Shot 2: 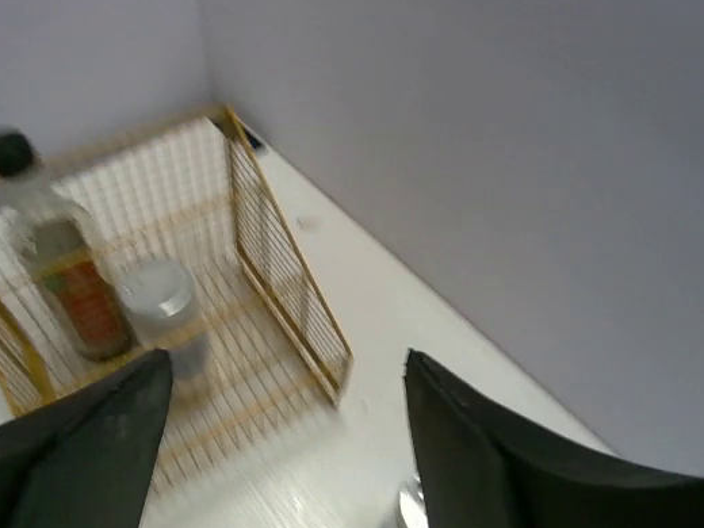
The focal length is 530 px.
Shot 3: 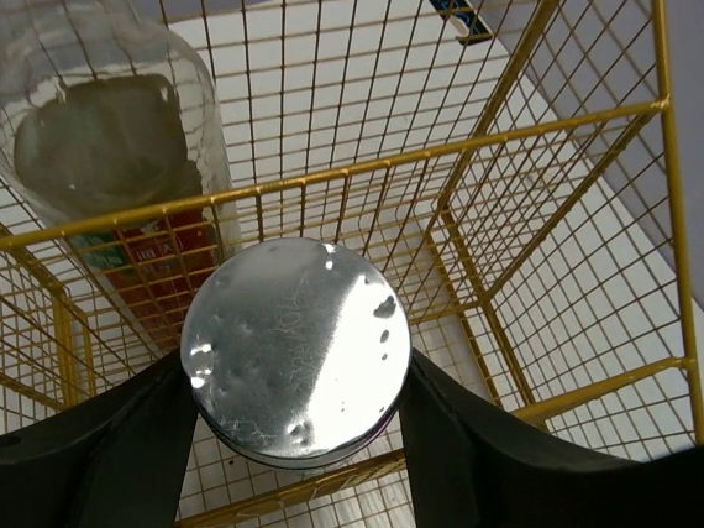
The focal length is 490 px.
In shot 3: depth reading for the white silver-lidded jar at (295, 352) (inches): 4.7
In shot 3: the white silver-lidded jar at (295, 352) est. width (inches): 2.2
